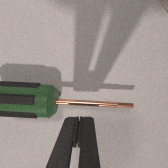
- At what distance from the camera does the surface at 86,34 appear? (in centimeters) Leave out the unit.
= 8.9
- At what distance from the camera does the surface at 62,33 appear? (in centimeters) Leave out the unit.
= 9.0
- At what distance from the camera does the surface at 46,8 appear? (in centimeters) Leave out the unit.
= 8.4
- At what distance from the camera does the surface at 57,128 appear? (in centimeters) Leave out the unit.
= 12.9
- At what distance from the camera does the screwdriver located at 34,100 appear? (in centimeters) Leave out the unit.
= 9.0
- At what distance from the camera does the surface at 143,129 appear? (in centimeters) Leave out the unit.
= 12.1
